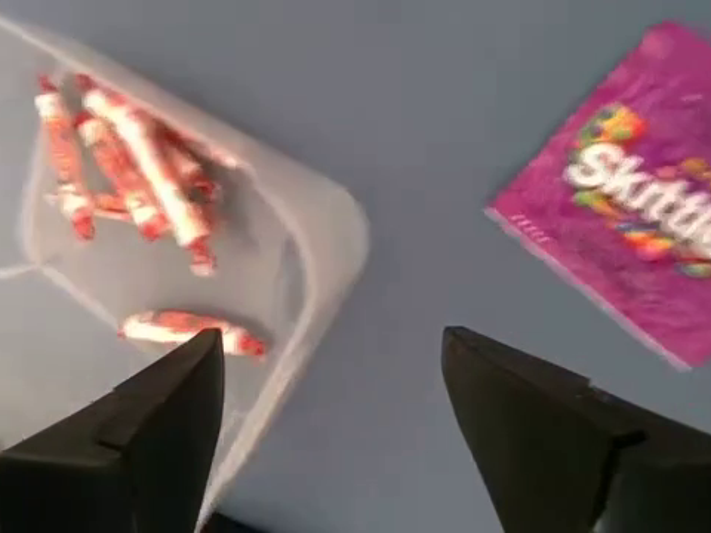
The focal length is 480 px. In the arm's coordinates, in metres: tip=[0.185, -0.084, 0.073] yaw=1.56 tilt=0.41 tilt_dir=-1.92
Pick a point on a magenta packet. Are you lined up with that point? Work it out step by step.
Magenta packet: pixel (659, 243)
Going straight down, the gripper lands at: (396, 276)
Gap right in the picture ≈ 0.081 m
Gap up in the picture ≈ 0.018 m
Picture right, in the arm's axes = (cos(yaw), sin(yaw)) = (cos(1.56), sin(1.56)) = (0.011, 1.000)
Picture up, in the arm's axes = (-sin(yaw), cos(yaw)) = (-1.000, 0.011)
Move = gap right * picture right + gap up * picture up = 0.081 * (0.011, 1.000) + 0.018 * (-1.000, 0.011) = (-0.017, 0.081) m
Target = tip + move = (0.185, -0.084) + (-0.017, 0.081) = (0.168, -0.003) m
Length of the move = sqrt((-0.017)^2 + 0.081^2) = 0.083 m
Lined up (within 0.02 m)? 0.083 >= 0.02, so no
